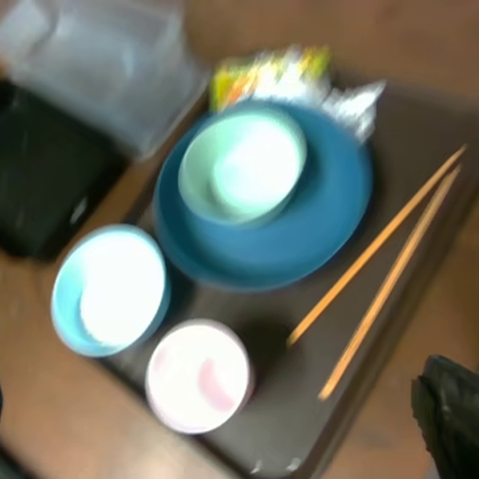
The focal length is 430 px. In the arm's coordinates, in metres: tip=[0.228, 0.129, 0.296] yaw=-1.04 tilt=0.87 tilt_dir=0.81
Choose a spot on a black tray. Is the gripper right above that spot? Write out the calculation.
Black tray: pixel (277, 439)
Where the gripper would land: (313, 412)
Error right in the picture ≈ -0.032 m
Error up in the picture ≈ -0.022 m
Picture right, in the arm's axes = (cos(yaw), sin(yaw)) = (cos(-1.04), sin(-1.04)) = (0.506, -0.862)
Picture up, in the arm's axes = (-sin(yaw), cos(yaw)) = (0.862, 0.506)
Move = error right × picture right + error up × picture up = -0.032 × (0.506, -0.862) + (-0.022) × (0.862, 0.506) = (-0.035, 0.016) m
Goal = tip + move = (0.228, 0.129) + (-0.035, 0.016) = (0.193, 0.145) m
Length of the move = √((-0.035)² + 0.016²) = 0.038 m
Lined up (within 0.02 m)? 0.038 ≥ 0.02, so no
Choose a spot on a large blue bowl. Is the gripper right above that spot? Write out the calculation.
Large blue bowl: pixel (262, 257)
Where the gripper would land: (313, 412)
Error right in the picture ≈ -0.037 m
Error up in the picture ≈ 0.142 m
Picture right, in the arm's axes = (cos(yaw), sin(yaw)) = (cos(-1.04), sin(-1.04)) = (0.506, -0.862)
Picture up, in the arm's axes = (-sin(yaw), cos(yaw)) = (0.862, 0.506)
Move = error right × picture right + error up × picture up = -0.037 × (0.506, -0.862) + 0.142 × (0.862, 0.506) = (0.104, 0.104) m
Goal = tip + move = (0.228, 0.129) + (0.104, 0.104) = (0.332, 0.233) m
Length of the move = √(0.104² + 0.104²) = 0.147 m
Lined up (within 0.02 m)? 0.147 ≥ 0.02, so no
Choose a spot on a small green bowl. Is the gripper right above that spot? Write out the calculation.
Small green bowl: pixel (245, 155)
Where the gripper would land: (313, 412)
Error right in the picture ≈ -0.049 m
Error up in the picture ≈ 0.257 m
Picture right, in the arm's axes = (cos(yaw), sin(yaw)) = (cos(-1.04), sin(-1.04)) = (0.506, -0.862)
Picture up, in the arm's axes = (-sin(yaw), cos(yaw)) = (0.862, 0.506)
Move = error right × picture right + error up × picture up = -0.049 × (0.506, -0.862) + 0.257 × (0.862, 0.506) = (0.197, 0.172) m
Goal = tip + move = (0.228, 0.129) + (0.197, 0.172) = (0.425, 0.301) m
Length of the move = √(0.197² + 0.172²) = 0.262 m
Lined up (within 0.02 m)? 0.262 ≥ 0.02, so no
